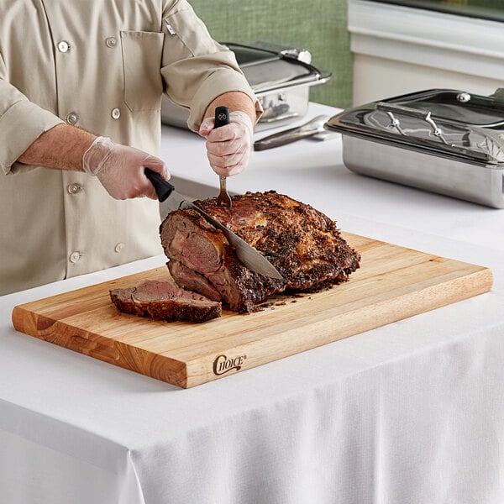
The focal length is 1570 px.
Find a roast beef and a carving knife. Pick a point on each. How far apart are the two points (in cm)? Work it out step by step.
Roast beef: at (269, 234), depth ~ 219.0 cm
Carving knife: at (233, 238), depth ~ 212.9 cm
Gap across the image ~ 5.0 cm
Depth gap = 219.0 - 212.9 = 6.1 cm
Total distance = sqrt(gap across the image**2 + depth gap**2) = sqrt(5.0**2 + 6.1**2) = 7.9 cm
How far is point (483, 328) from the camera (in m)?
2.118
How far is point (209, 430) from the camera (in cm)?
186.1
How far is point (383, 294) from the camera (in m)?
2.147
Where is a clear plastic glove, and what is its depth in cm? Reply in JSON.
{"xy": [122, 169], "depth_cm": 215.3}
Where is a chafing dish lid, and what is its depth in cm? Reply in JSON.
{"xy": [275, 68], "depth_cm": 324.5}
